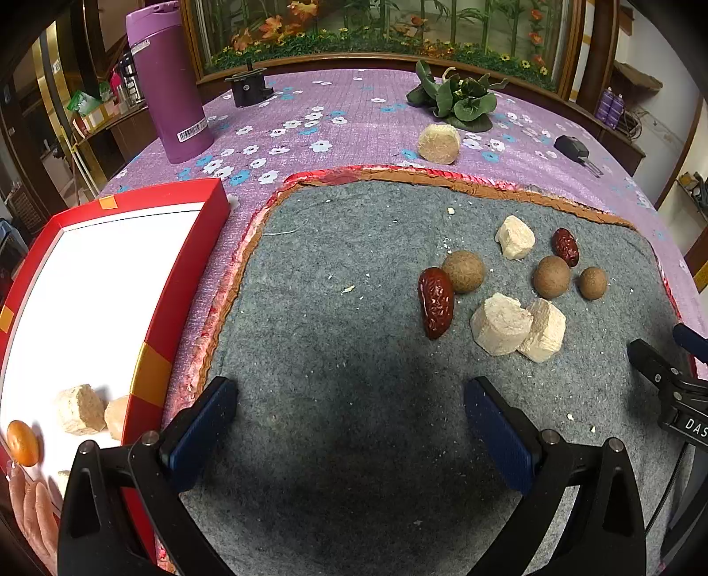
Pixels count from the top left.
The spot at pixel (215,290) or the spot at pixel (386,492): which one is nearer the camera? The spot at pixel (386,492).
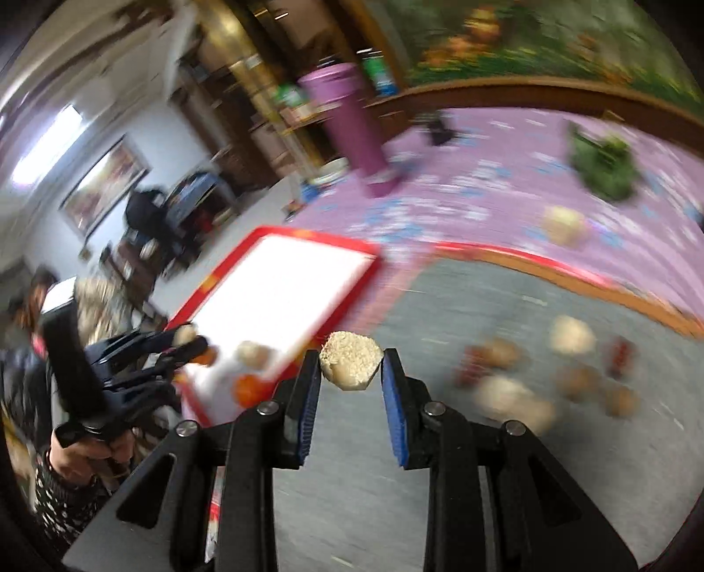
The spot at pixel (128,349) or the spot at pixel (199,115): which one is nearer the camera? The spot at pixel (128,349).
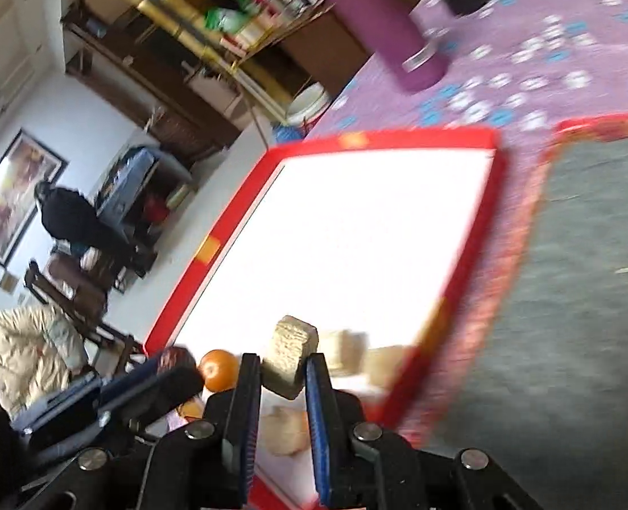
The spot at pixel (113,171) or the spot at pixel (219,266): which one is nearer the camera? The spot at pixel (219,266).
